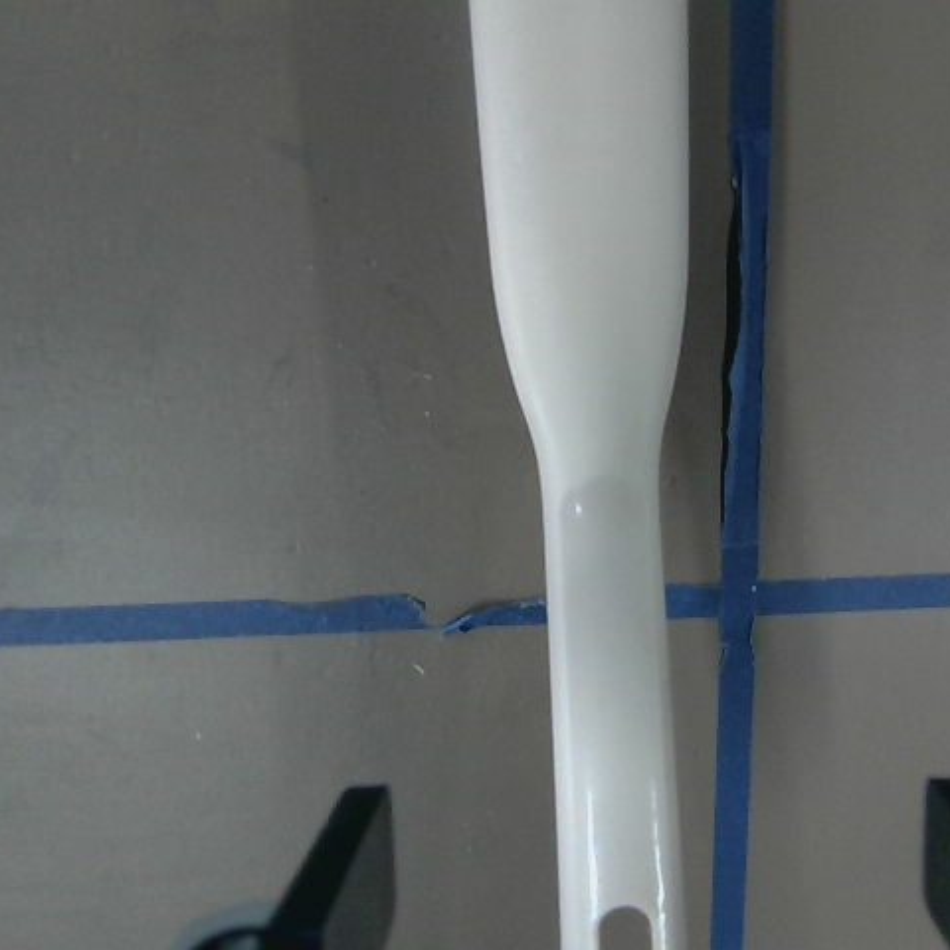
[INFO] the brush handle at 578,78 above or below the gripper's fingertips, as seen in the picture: above
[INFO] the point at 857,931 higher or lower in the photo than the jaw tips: lower
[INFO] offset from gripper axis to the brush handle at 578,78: 0.01 m left, then 0.13 m up
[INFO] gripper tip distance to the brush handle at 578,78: 0.13 m
